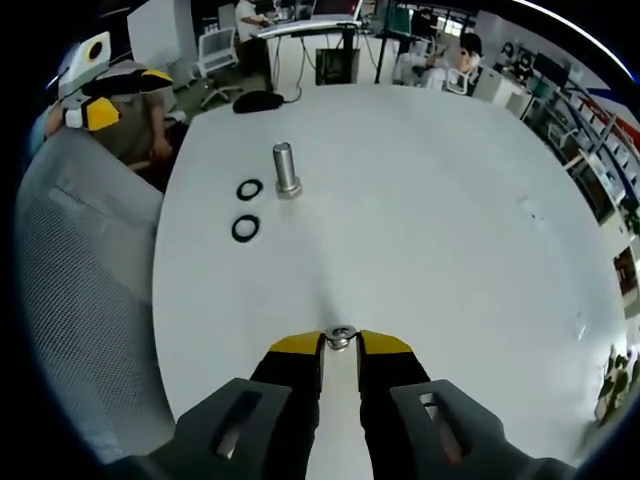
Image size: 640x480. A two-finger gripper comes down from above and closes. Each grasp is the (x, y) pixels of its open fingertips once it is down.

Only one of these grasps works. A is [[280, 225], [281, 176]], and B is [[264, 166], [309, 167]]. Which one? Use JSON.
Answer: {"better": "B", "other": "finger_hits_object"}

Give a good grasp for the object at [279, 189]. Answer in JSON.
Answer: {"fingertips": [[271, 159], [305, 177]]}

